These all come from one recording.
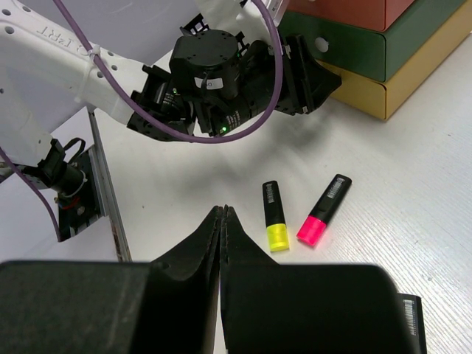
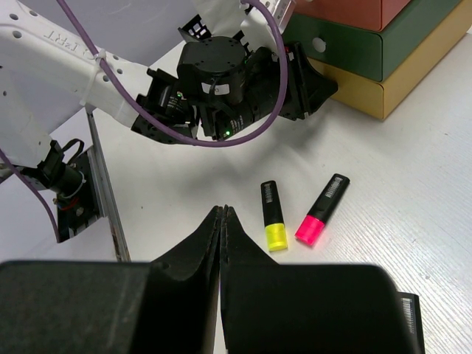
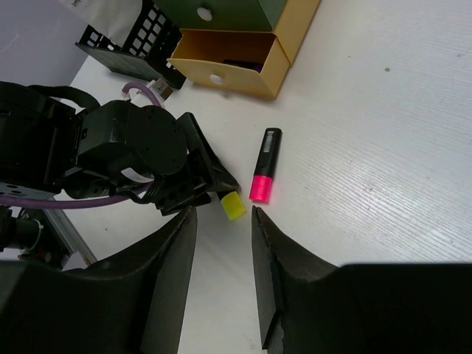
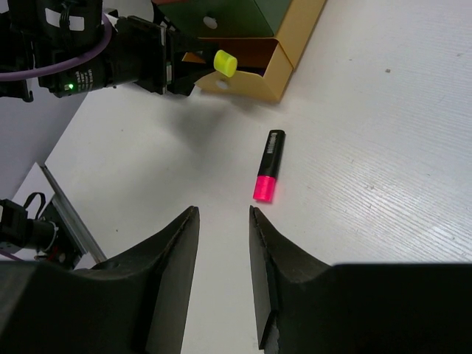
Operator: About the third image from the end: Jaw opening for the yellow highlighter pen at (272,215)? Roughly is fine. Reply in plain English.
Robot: Around 27 mm across.
